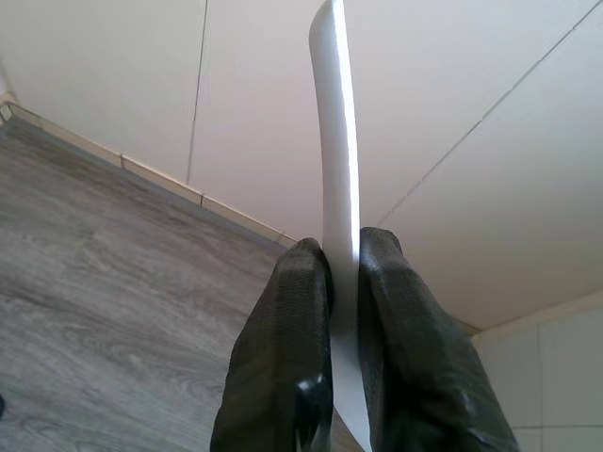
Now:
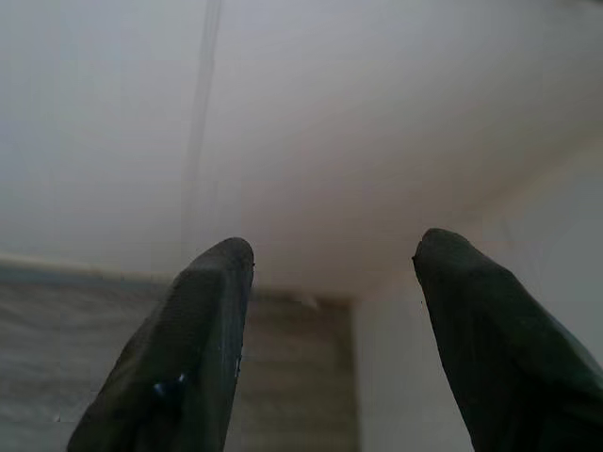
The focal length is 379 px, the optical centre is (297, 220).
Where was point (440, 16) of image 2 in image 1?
out of view
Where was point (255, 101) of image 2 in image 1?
[505, 121]
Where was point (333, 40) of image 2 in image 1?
[589, 90]
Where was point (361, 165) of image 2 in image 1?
[557, 187]
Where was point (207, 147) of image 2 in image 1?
[447, 148]
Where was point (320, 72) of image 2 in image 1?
[566, 110]
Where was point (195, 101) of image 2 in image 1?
[463, 113]
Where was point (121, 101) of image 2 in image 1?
[411, 103]
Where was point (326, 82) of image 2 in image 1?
[566, 117]
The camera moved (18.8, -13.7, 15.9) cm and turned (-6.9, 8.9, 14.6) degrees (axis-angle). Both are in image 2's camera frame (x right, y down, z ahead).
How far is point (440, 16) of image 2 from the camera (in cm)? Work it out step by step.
In image 1: out of view, so can't triangulate
Depth ≈ 27.2 cm
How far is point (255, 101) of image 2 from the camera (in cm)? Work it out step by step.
In image 1: (505, 121)
Lens distortion: small
Corrected for the turn = (505, 121) rotated by (6.9, -8.9, -14.6) degrees = (406, 37)
Parallax in x = 406 - 255 = 151 px
Pixels from centre = 406 - 297 = 109 px
Depth = (focal length · move right - pixels from centre · move ahead) / parallax = (379 · 18.8 - 109 · 15.9) / 151 = (7125.2 - 1733.1) / 151 = 5392.1 / 151 = 35.7 cm
